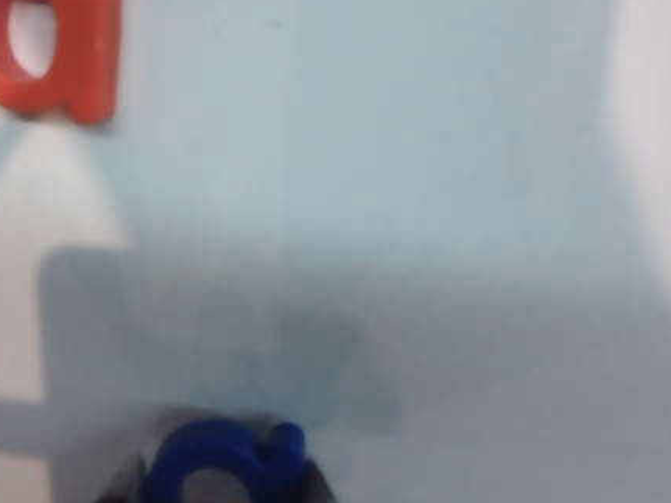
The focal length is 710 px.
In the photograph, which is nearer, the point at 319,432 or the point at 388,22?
the point at 388,22

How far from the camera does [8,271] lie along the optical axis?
107 millimetres

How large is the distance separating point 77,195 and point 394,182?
4.6 cm

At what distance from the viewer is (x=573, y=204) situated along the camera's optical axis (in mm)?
96

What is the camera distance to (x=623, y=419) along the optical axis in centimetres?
10.5

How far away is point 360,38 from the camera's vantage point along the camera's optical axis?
3.58 inches

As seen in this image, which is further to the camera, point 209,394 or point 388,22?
point 209,394

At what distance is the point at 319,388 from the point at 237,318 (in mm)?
16

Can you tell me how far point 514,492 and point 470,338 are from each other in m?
0.026

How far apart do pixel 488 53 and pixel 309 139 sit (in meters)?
0.026

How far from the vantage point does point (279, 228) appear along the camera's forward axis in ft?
0.330

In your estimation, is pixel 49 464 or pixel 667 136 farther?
pixel 49 464

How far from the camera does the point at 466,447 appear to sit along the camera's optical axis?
109 mm

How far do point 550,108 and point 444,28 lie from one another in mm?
17

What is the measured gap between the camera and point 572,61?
0.295ft

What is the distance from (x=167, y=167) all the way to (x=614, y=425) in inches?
2.88

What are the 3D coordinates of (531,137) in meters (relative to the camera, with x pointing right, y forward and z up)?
(0.025, 0.093, 0.015)

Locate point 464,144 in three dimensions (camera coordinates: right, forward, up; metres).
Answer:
(0.017, 0.094, 0.014)

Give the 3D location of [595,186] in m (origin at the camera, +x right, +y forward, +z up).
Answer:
(0.034, 0.095, 0.009)

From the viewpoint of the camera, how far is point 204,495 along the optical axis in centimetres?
10.1

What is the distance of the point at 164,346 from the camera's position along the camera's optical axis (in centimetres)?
10.9
